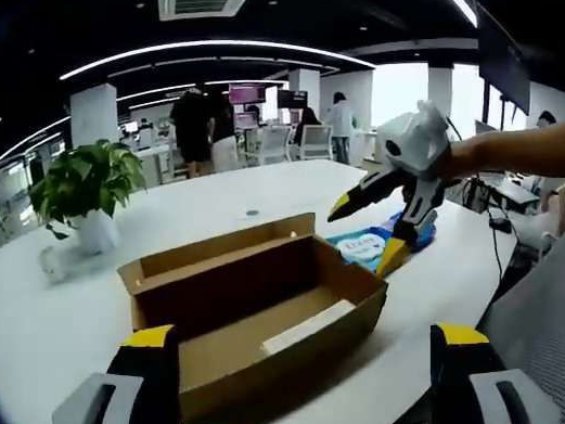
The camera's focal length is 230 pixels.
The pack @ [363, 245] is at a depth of 427 mm.
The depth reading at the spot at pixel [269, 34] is 3688 mm.
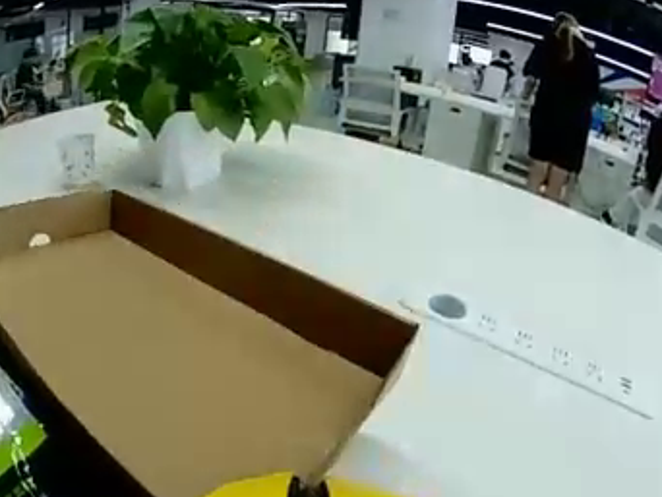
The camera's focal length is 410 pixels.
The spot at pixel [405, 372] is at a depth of 319 mm.
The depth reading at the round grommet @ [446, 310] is 405 mm.
